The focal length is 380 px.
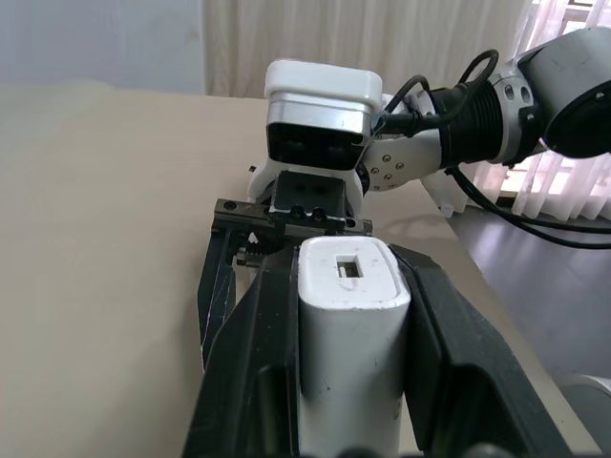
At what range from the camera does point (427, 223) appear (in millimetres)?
320

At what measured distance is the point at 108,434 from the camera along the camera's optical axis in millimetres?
151

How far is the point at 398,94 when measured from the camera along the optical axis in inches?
9.38

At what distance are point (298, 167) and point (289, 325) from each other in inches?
5.26

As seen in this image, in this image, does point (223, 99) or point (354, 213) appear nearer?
point (354, 213)

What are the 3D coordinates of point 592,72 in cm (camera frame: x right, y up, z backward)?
(17.1, 9.4, -22.1)

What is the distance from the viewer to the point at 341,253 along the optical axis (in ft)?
0.287

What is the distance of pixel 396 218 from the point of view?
32.4 cm

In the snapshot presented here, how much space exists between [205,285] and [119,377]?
2.36 inches

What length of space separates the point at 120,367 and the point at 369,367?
150 mm

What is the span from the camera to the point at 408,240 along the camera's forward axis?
298 millimetres

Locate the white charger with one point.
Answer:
(352, 334)

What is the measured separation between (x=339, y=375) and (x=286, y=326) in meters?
0.017

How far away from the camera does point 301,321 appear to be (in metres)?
0.072

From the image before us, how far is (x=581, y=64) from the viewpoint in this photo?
227 mm

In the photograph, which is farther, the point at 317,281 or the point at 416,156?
the point at 416,156

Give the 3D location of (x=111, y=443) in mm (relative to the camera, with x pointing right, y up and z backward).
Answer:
(-77, -85, -148)

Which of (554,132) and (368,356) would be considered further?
(554,132)
